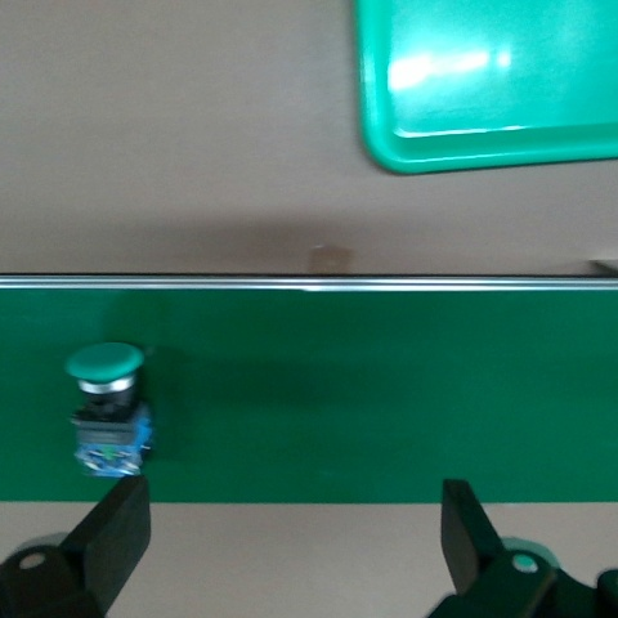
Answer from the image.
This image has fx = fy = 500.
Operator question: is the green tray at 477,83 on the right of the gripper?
Yes.
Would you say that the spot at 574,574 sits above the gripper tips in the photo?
No.
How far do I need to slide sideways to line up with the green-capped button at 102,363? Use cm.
My estimate is 11.9 cm to the left.
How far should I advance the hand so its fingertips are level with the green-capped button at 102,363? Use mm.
Something like 123 mm.
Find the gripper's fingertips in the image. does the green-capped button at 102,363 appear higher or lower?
In the image, the green-capped button at 102,363 appears higher than the gripper's fingertips.
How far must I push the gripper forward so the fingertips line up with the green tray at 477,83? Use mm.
The green tray at 477,83: 175 mm.
